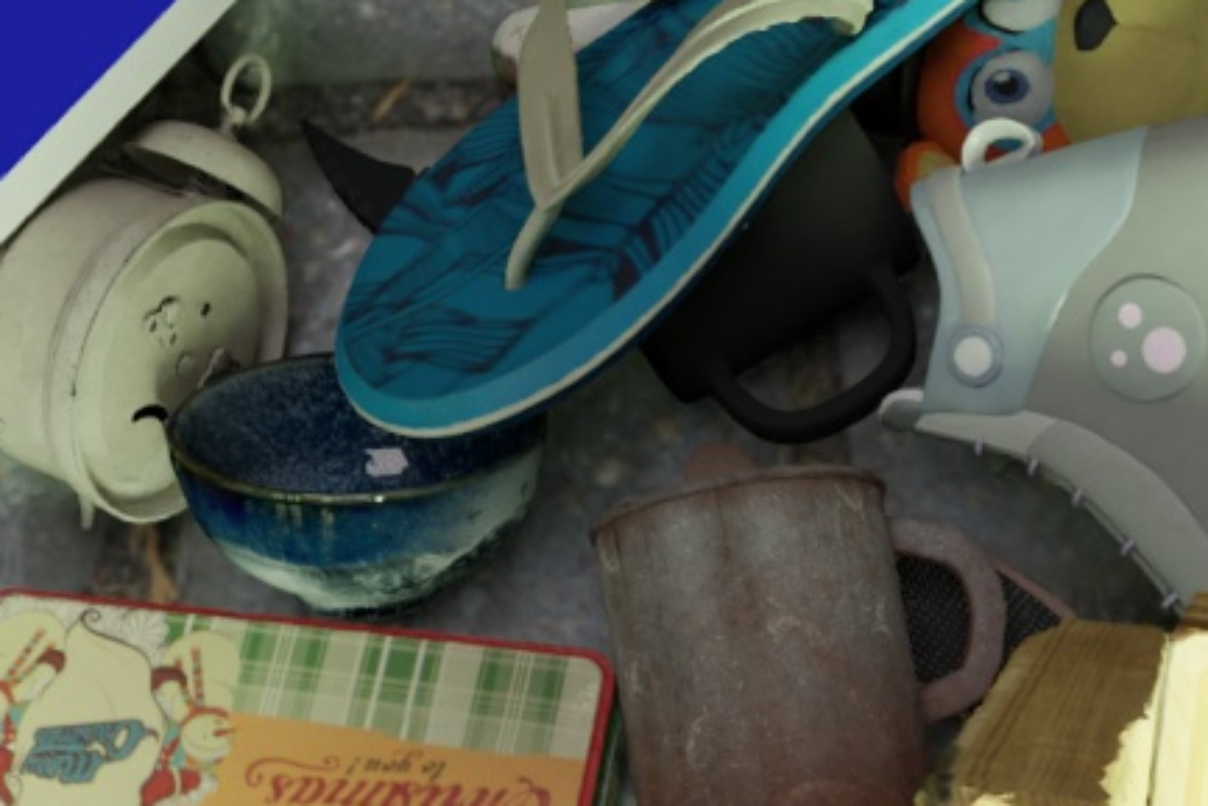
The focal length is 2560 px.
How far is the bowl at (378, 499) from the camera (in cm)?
78.9
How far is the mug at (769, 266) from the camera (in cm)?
80.3
